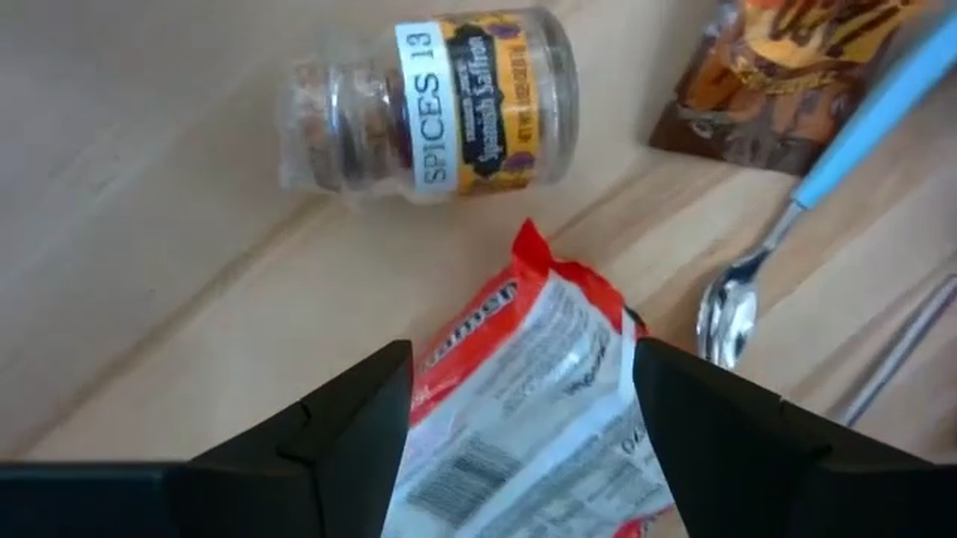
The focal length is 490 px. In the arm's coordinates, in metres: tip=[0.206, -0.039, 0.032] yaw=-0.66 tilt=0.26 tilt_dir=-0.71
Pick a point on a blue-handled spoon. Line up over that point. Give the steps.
Blue-handled spoon: pixel (832, 168)
Where the gripper would land: (500, 318)
Offset right in the picture ≈ 0.122 m
Offset up in the picture ≈ 0.032 m
Picture right, in the arm's axes = (cos(yaw), sin(yaw)) = (cos(-0.66), sin(-0.66)) = (0.790, -0.613)
Picture up, in the arm's axes = (-sin(yaw), cos(yaw)) = (0.613, 0.790)
Move = offset right · picture right + offset up · picture up = 0.122 · (0.790, -0.613) + 0.032 · (0.613, 0.790) = (0.116, -0.050) m
Target = tip + move = (0.206, -0.039) + (0.116, -0.050) = (0.322, -0.089) m
Distance to move = √(0.116² + (-0.050)²) = 0.126 m
Already lined up (within 0.02 m)? 0.126 ≥ 0.02, so no
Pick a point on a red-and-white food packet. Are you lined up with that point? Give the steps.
Red-and-white food packet: pixel (524, 404)
Where the gripper would land: (500, 318)
Offset right in the picture ≈ 0.006 m
Offset up in the picture ≈ -0.026 m
Picture right, in the arm's axes = (cos(yaw), sin(yaw)) = (cos(-0.66), sin(-0.66)) = (0.790, -0.613)
Picture up, in the arm's axes = (-sin(yaw), cos(yaw)) = (0.613, 0.790)
Move = offset right · picture right + offset up · picture up = 0.006 · (0.790, -0.613) + (-0.026) · (0.613, 0.790) = (-0.011, -0.024) m
Target = tip + move = (0.206, -0.039) + (-0.011, -0.024) = (0.195, -0.063) m
Distance to move = √((-0.011)² + (-0.024)²) = 0.026 m
Lined up (within 0.02 m)? 0.026 ≥ 0.02, so no
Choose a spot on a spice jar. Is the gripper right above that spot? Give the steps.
Spice jar: pixel (435, 102)
Where the gripper would land: (500, 318)
Offset right in the picture ≈ -0.017 m
Offset up in the picture ≈ 0.055 m
Picture right, in the arm's axes = (cos(yaw), sin(yaw)) = (cos(-0.66), sin(-0.66)) = (0.790, -0.613)
Picture up, in the arm's axes = (-sin(yaw), cos(yaw)) = (0.613, 0.790)
Move = offset right · picture right + offset up · picture up = -0.017 · (0.790, -0.613) + 0.055 · (0.613, 0.790) = (0.020, 0.054) m
Target = tip + move = (0.206, -0.039) + (0.020, 0.054) = (0.226, 0.015) m
Distance to move = √(0.020² + 0.054²) = 0.058 m
Lined up (within 0.02 m)? 0.058 ≥ 0.02, so no
